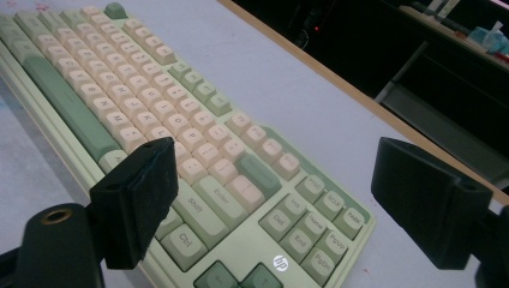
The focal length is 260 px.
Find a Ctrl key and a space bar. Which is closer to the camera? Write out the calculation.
Ctrl key: pixel (184, 247), depth: about 14.8 cm
Space bar: pixel (90, 133), depth: about 18.0 cm
Compare the depths: 14.8 < 18.0
Closer to the camera: Ctrl key
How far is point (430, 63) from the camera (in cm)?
135.6
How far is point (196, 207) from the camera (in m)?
0.167
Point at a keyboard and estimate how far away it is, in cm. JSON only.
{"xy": [265, 227], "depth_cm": 17.8}
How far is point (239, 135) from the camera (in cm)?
22.7
